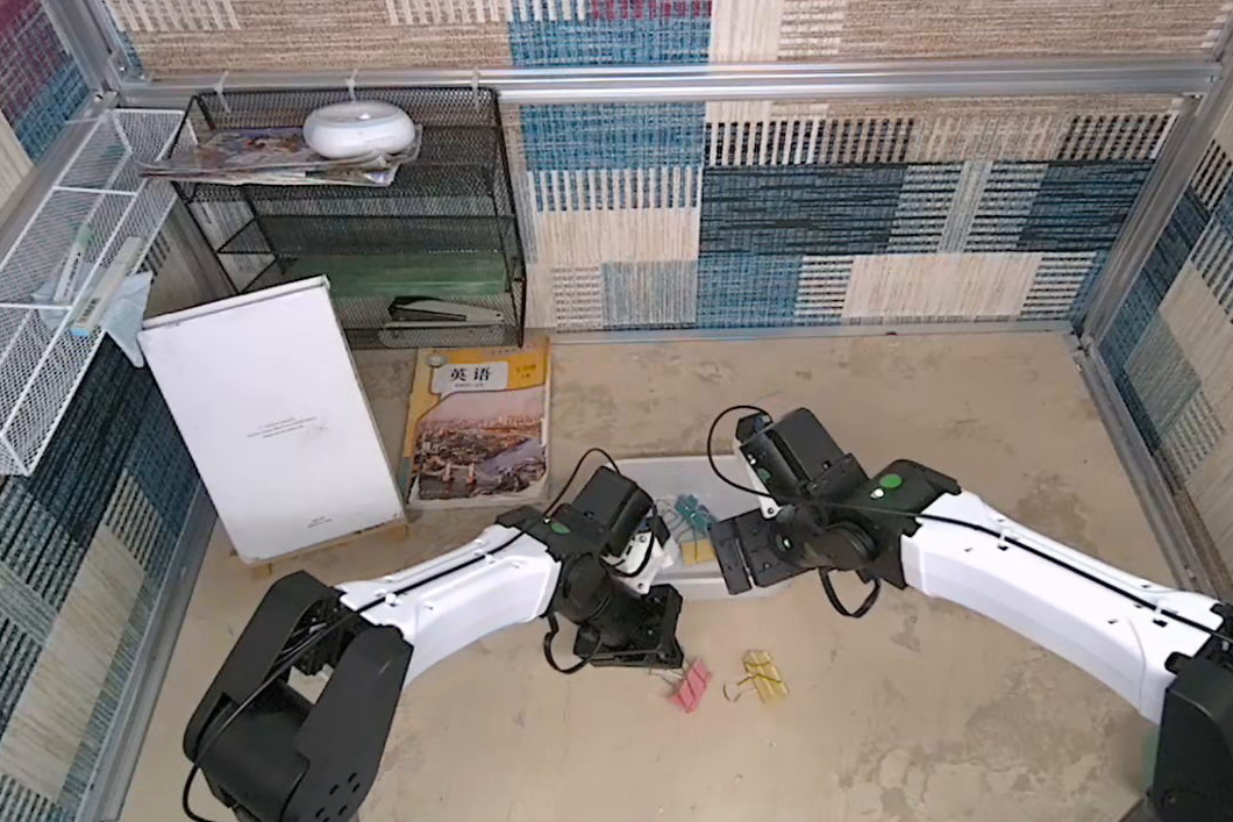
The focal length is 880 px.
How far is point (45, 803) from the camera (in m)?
0.84
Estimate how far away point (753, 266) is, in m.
1.19
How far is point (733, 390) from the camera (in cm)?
117.7
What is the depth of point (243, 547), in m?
0.94
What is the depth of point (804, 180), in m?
1.09
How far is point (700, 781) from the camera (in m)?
0.86
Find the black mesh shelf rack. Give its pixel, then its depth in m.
(426, 258), 1.115 m
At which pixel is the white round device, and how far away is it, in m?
(361, 130), 0.877 m
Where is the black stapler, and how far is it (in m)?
(412, 306), 1.124 m
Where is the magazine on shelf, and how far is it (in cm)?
(283, 156), 91.7 cm
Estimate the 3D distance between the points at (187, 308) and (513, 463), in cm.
39.6
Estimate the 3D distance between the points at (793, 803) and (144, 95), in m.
0.99
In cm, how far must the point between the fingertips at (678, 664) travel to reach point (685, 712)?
5.0
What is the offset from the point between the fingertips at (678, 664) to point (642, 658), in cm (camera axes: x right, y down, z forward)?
-3.6, -2.6, -7.3
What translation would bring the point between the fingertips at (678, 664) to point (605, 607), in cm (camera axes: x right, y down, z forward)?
-6.9, -8.0, -10.9
